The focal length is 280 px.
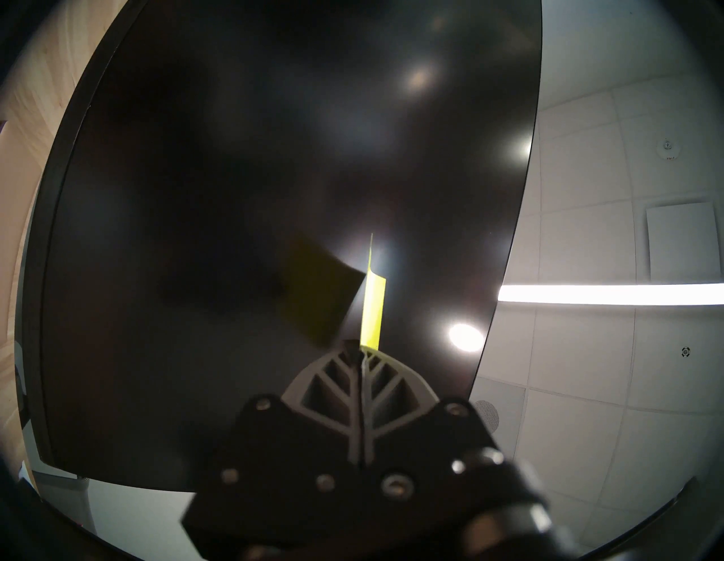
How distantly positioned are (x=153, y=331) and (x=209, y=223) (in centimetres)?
6.8

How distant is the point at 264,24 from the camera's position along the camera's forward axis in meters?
0.14

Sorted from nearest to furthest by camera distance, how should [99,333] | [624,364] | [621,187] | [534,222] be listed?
[99,333] → [624,364] → [621,187] → [534,222]

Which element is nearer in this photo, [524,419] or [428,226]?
[428,226]

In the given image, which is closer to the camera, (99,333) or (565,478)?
(99,333)

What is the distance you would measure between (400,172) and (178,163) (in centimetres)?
14.4

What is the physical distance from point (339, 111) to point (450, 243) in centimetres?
13.5

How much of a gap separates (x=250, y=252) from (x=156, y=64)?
118 millimetres

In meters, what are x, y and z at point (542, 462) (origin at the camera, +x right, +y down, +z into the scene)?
(1.035, 1.058, 1.307)

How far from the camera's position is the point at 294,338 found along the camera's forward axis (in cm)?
18.0

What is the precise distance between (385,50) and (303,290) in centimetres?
18.2

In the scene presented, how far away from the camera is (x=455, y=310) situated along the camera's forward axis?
0.24 m

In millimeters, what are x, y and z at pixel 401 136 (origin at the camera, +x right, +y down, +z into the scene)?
(32, -102, 197)

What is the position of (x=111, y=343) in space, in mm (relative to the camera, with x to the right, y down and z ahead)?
(-134, 38, 128)

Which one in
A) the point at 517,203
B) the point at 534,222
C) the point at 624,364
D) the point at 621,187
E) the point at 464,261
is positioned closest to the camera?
the point at 464,261

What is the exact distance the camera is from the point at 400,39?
0.18m

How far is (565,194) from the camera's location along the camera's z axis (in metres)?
1.74

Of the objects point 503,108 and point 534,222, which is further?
point 534,222

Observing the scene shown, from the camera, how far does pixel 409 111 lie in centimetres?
19.7

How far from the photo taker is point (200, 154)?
0.14m

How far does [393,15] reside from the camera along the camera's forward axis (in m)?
0.18

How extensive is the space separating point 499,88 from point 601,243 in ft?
6.03

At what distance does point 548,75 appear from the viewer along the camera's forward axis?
165.7cm
